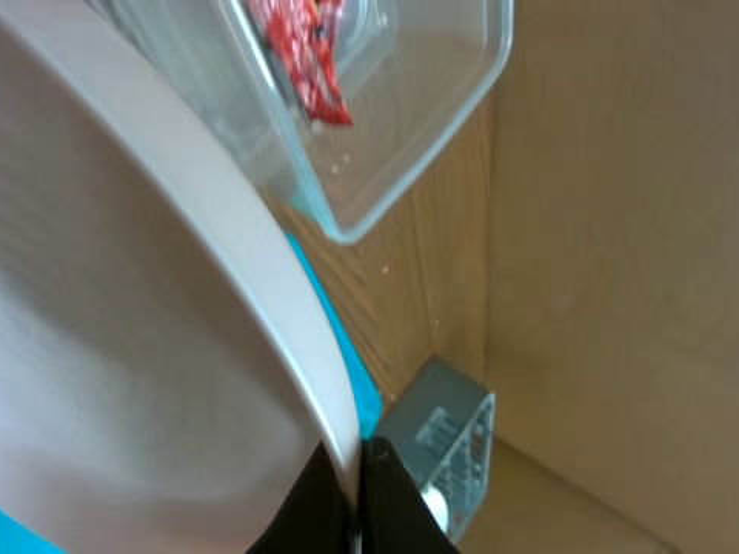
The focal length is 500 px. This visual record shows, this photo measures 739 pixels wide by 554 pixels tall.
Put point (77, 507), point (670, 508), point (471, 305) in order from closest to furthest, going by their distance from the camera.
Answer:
point (77, 507), point (471, 305), point (670, 508)

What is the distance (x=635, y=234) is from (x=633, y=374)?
279 millimetres

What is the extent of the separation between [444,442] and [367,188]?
1.647ft

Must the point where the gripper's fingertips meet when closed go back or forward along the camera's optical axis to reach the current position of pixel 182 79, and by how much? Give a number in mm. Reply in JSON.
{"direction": "forward", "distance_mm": 165}

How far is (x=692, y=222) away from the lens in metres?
0.527

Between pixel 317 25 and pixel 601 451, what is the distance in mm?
981

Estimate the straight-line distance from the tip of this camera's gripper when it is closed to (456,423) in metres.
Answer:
0.641

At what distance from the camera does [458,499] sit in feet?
2.921

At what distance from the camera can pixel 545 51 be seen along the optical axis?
498 millimetres

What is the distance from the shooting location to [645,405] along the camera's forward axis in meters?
0.791

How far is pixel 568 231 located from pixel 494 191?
0.108m

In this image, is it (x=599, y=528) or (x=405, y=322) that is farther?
(x=599, y=528)

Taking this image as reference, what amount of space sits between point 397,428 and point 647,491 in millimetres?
600

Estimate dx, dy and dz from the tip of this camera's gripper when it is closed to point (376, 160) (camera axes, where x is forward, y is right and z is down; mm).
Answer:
(204, 7, -103)

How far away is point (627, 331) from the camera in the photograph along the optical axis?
0.700m

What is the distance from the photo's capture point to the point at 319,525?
0.198 ft

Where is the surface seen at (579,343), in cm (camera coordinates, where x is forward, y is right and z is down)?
(78.9, 32.8, 10.5)

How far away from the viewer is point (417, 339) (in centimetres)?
69.2

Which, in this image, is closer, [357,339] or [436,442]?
[357,339]

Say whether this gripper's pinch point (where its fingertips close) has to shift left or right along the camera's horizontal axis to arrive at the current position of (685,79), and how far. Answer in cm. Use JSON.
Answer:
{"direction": "right", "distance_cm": 27.8}

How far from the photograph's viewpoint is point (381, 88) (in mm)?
358

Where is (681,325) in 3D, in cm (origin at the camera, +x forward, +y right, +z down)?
(63.3, 39.0, 6.1)

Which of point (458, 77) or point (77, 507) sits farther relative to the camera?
point (458, 77)

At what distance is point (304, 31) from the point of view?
0.268 m

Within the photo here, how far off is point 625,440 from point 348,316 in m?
0.662

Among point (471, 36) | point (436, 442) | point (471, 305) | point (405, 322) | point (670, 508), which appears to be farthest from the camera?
point (670, 508)

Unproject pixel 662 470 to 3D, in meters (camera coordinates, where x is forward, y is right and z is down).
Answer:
(0.889, 0.517, 0.341)
